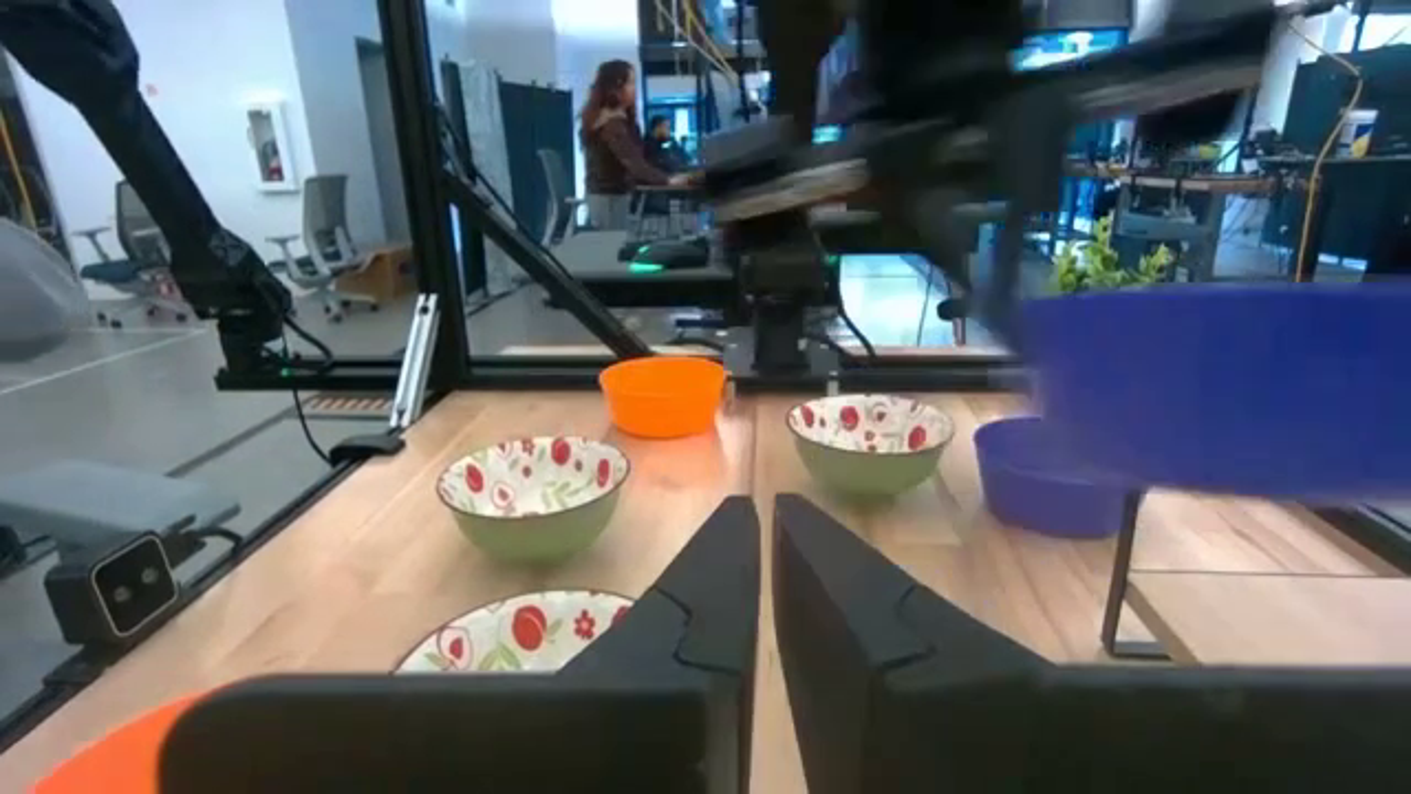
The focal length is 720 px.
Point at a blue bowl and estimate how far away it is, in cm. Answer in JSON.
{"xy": [1050, 497], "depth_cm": 45.3}
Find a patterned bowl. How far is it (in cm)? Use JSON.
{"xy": [849, 453], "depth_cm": 47.4}
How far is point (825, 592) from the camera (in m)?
0.075
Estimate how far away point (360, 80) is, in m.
4.254
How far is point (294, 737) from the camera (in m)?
0.036
